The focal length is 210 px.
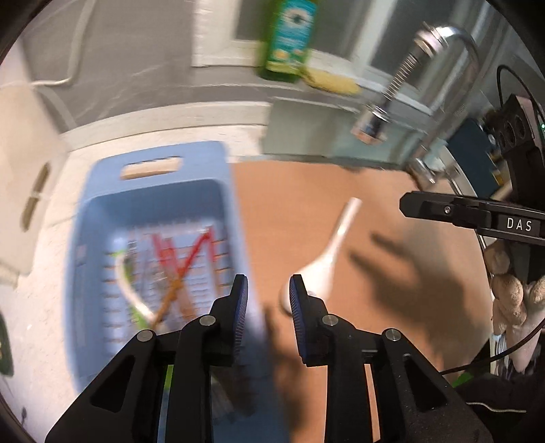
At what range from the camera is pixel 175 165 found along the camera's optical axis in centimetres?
20.4

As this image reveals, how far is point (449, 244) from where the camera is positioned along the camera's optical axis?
292 millimetres

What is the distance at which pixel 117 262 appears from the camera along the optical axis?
205 mm

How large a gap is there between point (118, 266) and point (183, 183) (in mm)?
135

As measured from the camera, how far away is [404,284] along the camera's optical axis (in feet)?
0.772

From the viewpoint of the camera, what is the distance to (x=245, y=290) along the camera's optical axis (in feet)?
0.350

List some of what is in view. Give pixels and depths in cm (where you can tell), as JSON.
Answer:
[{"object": "pale bench", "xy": [44, 306]}, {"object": "chrome tap", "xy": [431, 41]}, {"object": "brown board", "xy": [375, 239], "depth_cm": 26.2}, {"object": "blue basket", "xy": [102, 218], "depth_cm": 18.5}]

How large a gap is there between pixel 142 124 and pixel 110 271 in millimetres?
276

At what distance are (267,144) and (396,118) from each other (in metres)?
0.373

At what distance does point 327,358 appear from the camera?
0.209 ft

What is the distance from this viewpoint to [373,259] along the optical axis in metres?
0.246

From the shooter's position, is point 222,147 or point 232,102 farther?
point 232,102

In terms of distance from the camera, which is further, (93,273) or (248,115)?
(248,115)

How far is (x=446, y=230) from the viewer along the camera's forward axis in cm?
30.9

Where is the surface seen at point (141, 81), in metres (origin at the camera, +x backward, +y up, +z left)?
(-0.241, 0.247, 0.218)

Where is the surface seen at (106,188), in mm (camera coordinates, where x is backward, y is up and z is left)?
(-173, 41, 175)

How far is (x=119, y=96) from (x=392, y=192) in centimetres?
51.7

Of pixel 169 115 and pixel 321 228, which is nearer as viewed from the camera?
pixel 321 228
